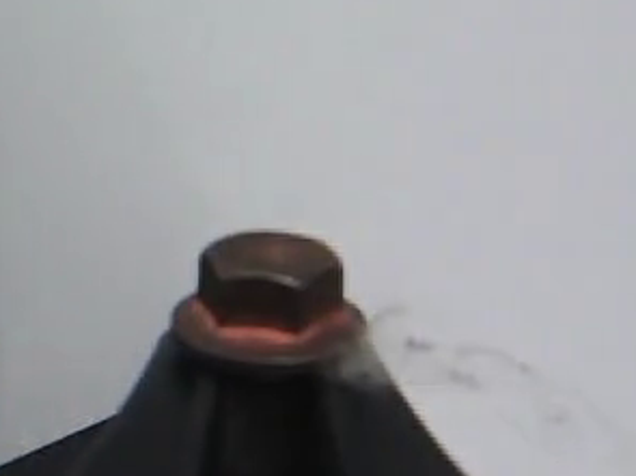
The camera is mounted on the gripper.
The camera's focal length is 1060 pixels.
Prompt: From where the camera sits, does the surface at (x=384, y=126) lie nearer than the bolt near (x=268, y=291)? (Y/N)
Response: N

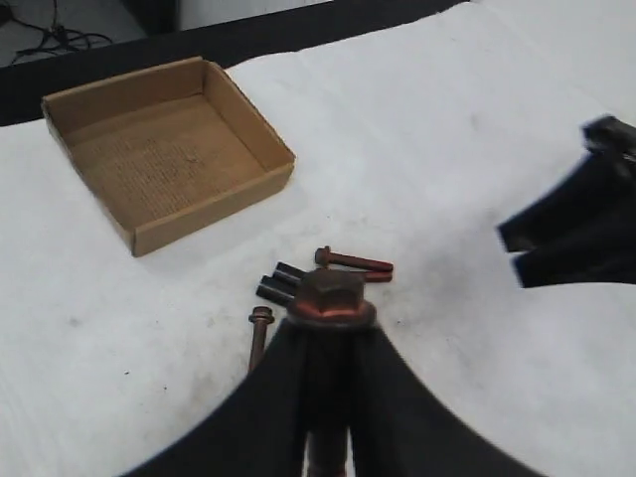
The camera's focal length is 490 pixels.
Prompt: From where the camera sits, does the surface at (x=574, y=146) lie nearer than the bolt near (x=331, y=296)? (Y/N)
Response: N

